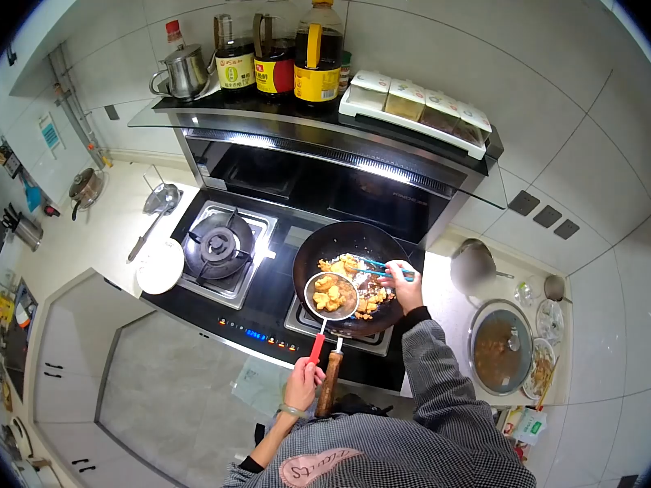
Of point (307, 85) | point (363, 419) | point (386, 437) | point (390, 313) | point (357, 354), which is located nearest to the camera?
point (386, 437)

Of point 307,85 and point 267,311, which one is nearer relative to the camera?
point 307,85

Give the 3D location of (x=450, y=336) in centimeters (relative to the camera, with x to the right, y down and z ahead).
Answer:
(40.1, 29.1, 68.9)

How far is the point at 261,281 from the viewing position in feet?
2.475

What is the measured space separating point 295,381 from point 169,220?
0.742m

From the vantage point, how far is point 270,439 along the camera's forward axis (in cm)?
35.4

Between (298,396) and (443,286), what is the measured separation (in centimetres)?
59.2

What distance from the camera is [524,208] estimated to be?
596mm

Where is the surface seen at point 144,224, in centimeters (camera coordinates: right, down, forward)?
(-70.8, -8.7, 78.9)

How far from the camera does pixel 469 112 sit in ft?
1.247

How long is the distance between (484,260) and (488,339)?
271mm

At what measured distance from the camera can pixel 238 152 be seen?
3.182 feet

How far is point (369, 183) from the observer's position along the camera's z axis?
2.883 feet

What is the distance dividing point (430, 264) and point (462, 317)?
0.709 ft

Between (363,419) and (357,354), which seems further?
(357,354)

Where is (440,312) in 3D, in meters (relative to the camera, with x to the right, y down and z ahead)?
(0.372, 0.219, 0.730)

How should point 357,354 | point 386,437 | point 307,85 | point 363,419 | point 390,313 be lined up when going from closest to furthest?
point 386,437, point 363,419, point 307,85, point 390,313, point 357,354

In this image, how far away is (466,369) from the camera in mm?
632

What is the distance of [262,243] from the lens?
31.91 inches

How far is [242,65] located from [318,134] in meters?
0.243

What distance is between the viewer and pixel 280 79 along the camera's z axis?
0.446 metres

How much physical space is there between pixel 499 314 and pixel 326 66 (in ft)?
2.726
